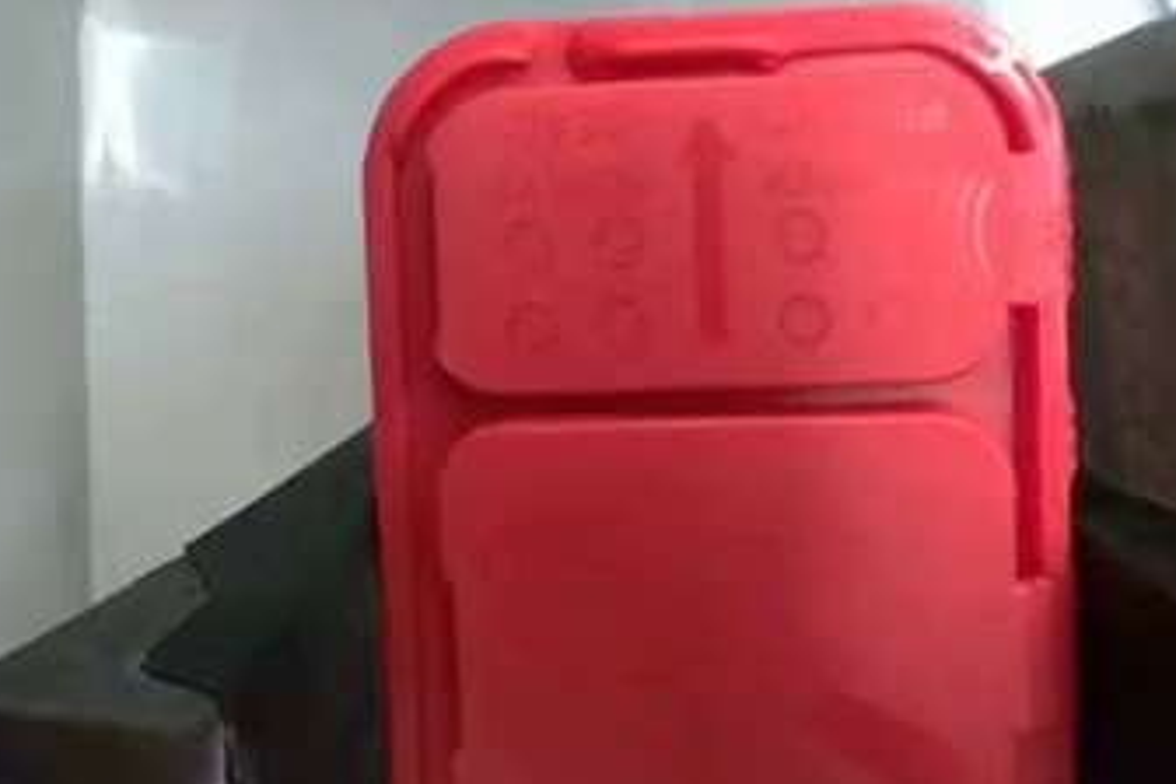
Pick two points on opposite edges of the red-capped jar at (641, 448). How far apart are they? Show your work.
Actual size ~ 4.6 cm
Opposite edges: (374, 451), (1067, 445)
Size in the image = sqrt((1067 - 374)**2 + (451 - 445)**2) = 693 px
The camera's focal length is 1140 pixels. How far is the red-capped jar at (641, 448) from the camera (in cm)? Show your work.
Depth = focal length * actual size / size in the image = 1140 * 4.6 / 693 = 7.6 cm
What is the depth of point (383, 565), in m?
0.08
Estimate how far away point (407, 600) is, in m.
0.08
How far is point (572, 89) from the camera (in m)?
0.07
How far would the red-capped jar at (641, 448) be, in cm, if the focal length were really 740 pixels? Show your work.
Depth = focal length * actual size / size in the image = 740 * 4.6 / 693 = 4.9 cm
